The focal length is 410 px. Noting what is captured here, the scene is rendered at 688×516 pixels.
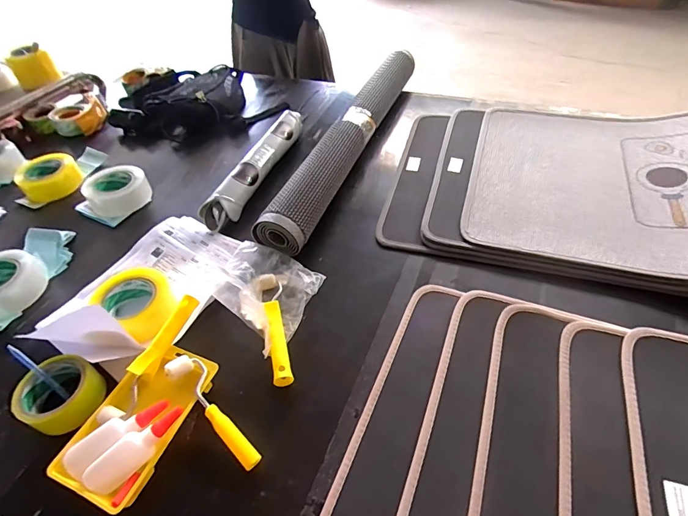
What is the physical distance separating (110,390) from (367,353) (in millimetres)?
346

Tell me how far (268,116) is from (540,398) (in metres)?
0.847

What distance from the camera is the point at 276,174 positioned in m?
0.862

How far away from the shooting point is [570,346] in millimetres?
572

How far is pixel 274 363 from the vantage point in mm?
559

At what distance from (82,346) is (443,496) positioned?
20.62 inches

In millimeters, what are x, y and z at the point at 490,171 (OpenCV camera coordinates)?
(296, -175, 822)

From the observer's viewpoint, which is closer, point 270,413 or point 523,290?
point 270,413

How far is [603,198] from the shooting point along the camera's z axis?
757 mm

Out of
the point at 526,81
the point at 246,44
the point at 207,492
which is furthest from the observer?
the point at 526,81

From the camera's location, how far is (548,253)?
27.46 inches

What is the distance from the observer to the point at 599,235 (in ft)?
2.325

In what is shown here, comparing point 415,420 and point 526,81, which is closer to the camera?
point 415,420

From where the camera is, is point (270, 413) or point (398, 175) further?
point (398, 175)

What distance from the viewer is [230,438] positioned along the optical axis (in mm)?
501

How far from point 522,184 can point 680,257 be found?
27.7 centimetres

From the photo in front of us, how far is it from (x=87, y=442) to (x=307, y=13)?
1.259m

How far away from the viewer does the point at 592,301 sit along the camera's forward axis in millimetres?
641

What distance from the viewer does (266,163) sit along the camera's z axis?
839mm

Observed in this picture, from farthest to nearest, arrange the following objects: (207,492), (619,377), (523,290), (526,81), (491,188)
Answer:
(526,81) → (491,188) → (523,290) → (619,377) → (207,492)

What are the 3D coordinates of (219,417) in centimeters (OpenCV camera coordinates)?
(-15.6, 20.1, 51.1)

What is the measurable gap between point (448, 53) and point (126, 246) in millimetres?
2187

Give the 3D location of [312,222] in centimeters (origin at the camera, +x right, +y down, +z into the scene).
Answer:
(-5.8, -6.6, 75.8)
